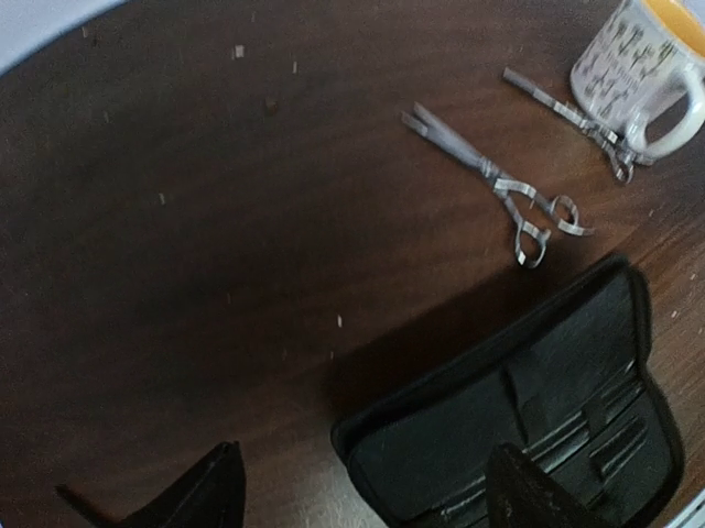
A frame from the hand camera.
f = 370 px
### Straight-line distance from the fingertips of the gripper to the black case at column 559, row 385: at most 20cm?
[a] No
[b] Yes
b

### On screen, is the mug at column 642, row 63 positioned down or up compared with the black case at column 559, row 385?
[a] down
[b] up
b

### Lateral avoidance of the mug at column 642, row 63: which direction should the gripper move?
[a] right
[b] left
b

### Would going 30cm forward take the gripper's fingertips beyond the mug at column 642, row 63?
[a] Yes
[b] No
a

